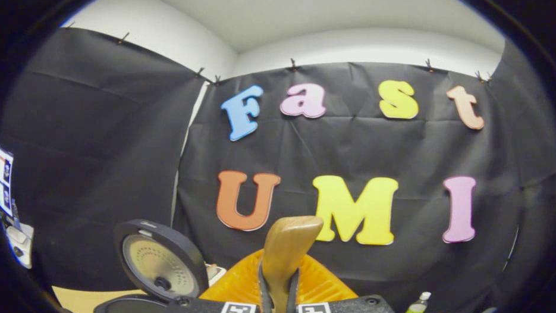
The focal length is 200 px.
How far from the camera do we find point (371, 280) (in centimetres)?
48.5

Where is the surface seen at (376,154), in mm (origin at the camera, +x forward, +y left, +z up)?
(683, -387, 18)

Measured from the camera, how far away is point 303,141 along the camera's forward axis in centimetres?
81.4

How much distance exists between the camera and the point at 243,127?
94.6cm

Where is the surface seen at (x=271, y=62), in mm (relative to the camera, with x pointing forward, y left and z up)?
(1632, 59, 1030)

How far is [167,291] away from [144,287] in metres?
0.075

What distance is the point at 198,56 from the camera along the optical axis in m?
1.503

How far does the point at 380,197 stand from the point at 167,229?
26.59 inches

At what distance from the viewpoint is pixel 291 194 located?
2.449 feet

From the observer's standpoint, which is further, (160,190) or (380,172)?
(160,190)

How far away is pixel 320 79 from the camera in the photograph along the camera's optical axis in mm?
892

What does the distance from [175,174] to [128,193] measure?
29.9cm

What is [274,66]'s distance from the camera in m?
1.585

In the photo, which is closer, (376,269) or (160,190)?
(376,269)

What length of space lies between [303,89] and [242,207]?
27.67 inches

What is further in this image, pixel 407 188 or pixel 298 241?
pixel 407 188

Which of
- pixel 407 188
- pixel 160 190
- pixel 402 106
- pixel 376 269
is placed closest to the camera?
pixel 376 269

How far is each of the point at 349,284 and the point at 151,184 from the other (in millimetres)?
1027

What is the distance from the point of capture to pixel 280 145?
84.5cm

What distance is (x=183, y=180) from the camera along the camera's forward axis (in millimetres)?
911

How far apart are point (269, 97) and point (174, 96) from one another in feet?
1.829

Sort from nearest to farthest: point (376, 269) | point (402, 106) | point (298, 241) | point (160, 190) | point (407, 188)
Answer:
1. point (298, 241)
2. point (376, 269)
3. point (407, 188)
4. point (402, 106)
5. point (160, 190)

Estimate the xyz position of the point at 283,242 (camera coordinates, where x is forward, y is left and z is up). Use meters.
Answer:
(0.090, -0.003, -0.051)
